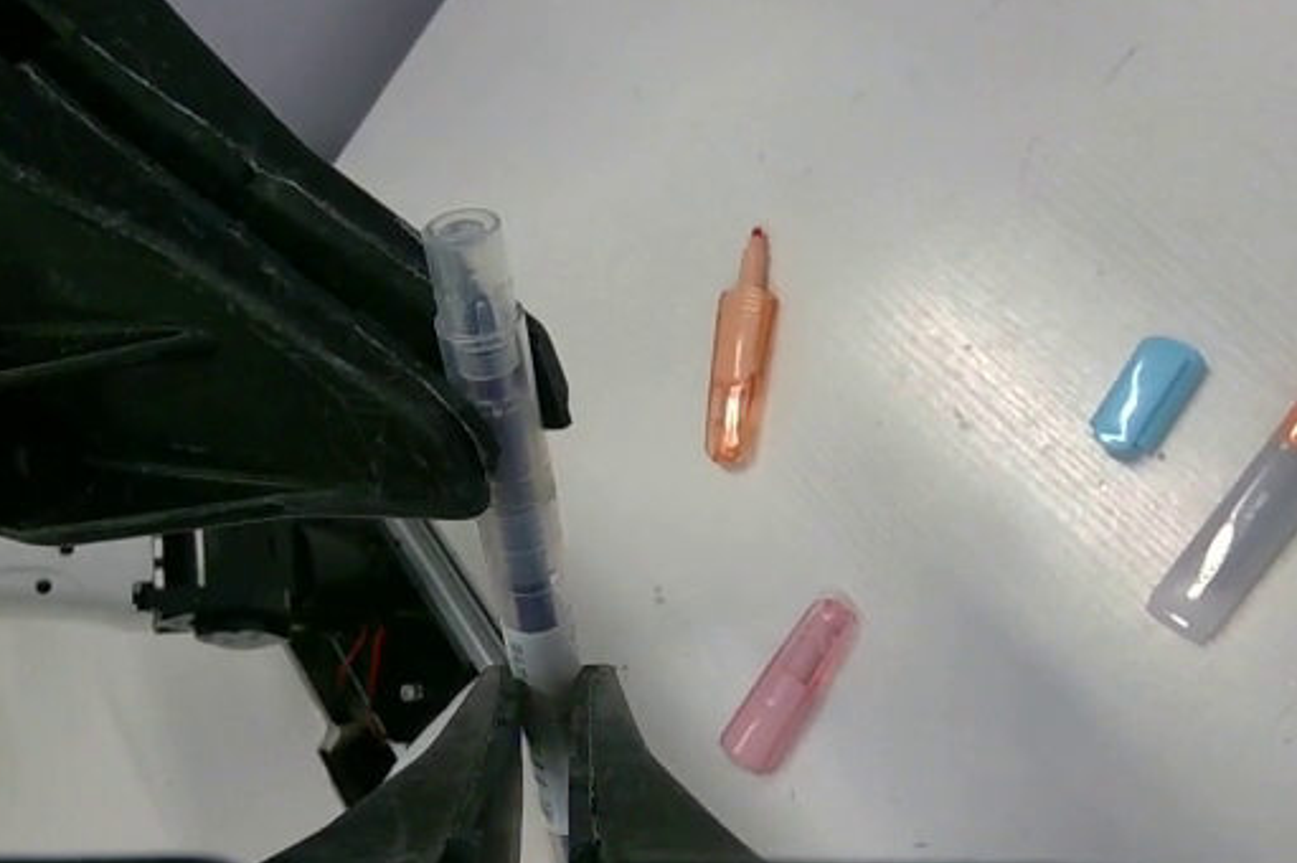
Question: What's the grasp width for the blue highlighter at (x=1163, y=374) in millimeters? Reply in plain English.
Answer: About 24 mm, judging by the image.

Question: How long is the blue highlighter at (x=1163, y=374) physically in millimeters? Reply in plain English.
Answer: Roughly 46 mm.

